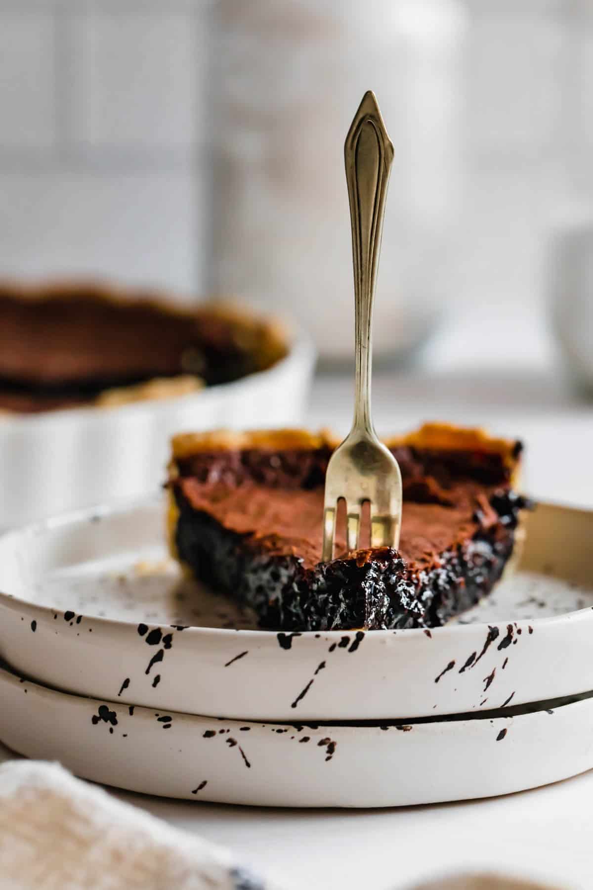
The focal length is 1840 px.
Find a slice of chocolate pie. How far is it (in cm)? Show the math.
Location: (283, 528)
Edges: (171, 522), (515, 533)
Apparent size = √((515 − 171)² + (533 − 522)²) = 344 px
Real size ≈ 10.6 cm
Distance from the camera = focal length × real size ÷ apparent size = 1840 × 10.6 ÷ 344 = 56.7 cm
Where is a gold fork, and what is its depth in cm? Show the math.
Location: (362, 443)
Edges: (358, 547), (369, 91)
Apparent size = √((369 − 358)² + (547 − 91)²) = 456 px
Real size ≈ 12.6 cm
Distance from the camera = focal length × real size ÷ apparent size = 1840 × 12.6 ÷ 456 = 50.8 cm
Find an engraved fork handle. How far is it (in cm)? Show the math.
Location: (365, 234)
Edges: (362, 434), (368, 93)
Apparent size = √((368 − 362)² + (434 − 93)²) = 341 px
Real size ≈ 9.2 cm
Distance from the camera = focal length × real size ÷ apparent size = 1840 × 9.2 ÷ 341 = 49.6 cm
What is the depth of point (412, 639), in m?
0.469
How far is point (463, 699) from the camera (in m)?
0.478
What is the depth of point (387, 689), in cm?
47.3
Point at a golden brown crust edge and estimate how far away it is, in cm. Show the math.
Location: (326, 438)
Edges: (172, 440), (516, 443)
Apparent size = √((516 − 172)² + (443 − 440)²) = 344 px
Real size ≈ 11.6 cm
Distance from the camera = focal length × real size ÷ apparent size = 1840 × 11.6 ÷ 344 = 62.0 cm
